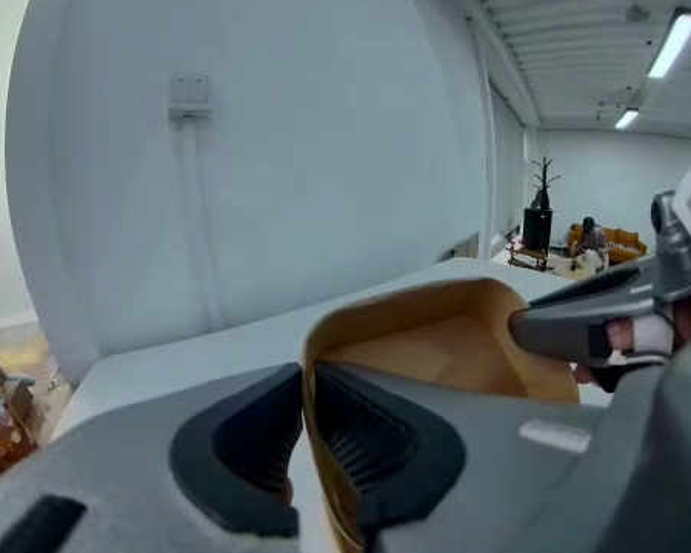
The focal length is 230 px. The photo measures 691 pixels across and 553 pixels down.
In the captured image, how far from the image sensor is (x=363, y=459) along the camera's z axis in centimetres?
8.0

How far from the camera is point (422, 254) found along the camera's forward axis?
3.346 feet

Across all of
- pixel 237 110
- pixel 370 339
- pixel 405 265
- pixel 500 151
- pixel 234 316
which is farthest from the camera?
pixel 500 151

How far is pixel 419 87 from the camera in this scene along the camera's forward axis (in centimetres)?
79.7

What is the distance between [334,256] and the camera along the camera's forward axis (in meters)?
0.674

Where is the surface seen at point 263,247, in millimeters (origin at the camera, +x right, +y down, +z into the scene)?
(-191, -68, 521)

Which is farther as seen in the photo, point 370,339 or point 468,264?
point 468,264

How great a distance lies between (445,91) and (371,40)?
57.4 centimetres

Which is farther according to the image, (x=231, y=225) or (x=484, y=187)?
(x=484, y=187)

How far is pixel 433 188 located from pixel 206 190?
0.923 metres

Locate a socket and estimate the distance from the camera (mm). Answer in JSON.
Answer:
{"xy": [190, 96], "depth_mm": 301}

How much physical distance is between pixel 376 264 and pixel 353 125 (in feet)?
1.490

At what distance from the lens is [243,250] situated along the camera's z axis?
48.9 cm

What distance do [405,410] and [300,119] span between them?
623 millimetres

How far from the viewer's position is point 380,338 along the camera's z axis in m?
0.149

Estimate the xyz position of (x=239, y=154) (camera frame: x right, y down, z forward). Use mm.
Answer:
(-224, -265, 426)

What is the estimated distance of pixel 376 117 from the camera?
2.189 ft

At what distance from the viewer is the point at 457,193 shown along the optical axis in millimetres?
1187
